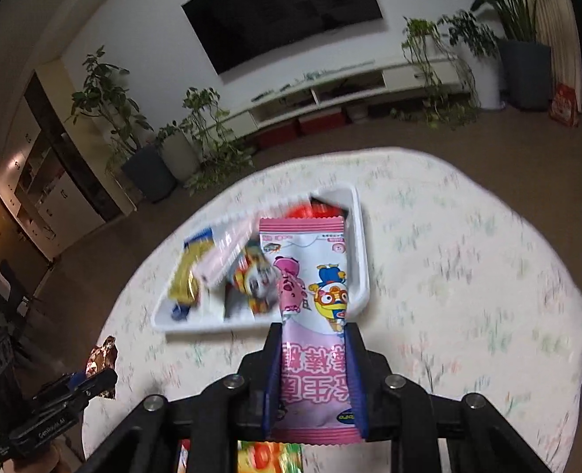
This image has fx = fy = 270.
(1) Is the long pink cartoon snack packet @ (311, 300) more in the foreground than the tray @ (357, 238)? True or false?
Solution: true
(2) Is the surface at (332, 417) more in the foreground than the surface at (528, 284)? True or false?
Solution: true
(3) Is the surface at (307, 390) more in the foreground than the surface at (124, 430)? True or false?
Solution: false
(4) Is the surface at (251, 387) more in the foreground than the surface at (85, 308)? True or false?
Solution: true
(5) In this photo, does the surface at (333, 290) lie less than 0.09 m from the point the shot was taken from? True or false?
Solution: false
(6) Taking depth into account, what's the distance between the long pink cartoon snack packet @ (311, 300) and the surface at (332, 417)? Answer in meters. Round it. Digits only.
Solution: 0.05
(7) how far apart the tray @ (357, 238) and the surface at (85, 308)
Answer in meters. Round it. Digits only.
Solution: 2.45
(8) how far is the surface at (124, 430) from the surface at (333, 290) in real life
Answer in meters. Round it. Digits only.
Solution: 0.10
